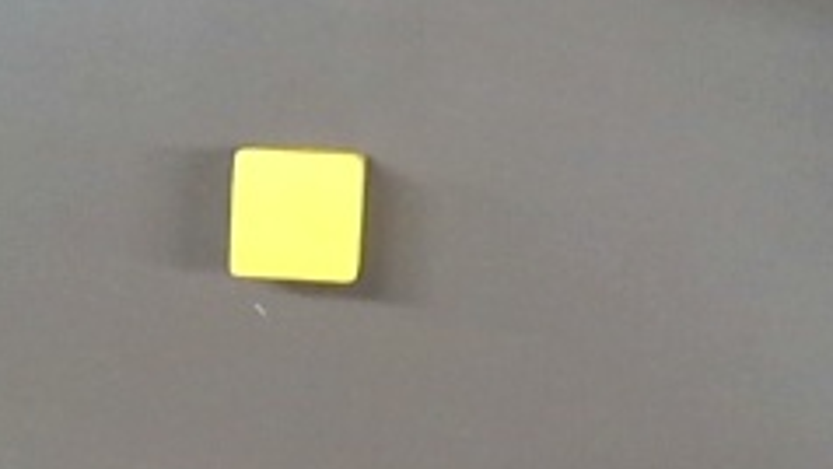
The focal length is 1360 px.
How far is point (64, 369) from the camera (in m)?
0.58
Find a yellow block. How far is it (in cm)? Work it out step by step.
Location: (295, 201)
Opposite edges: (231, 212), (363, 218)
Size in the image = sqrt((363 - 231)**2 + (218 - 212)**2) = 132 px
Real size ~ 5.1 cm
Distance from the camera = focal length * real size / size in the image = 1360 * 5.1 / 132 = 52.5 cm
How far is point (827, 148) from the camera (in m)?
0.56
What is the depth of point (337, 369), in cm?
57.5
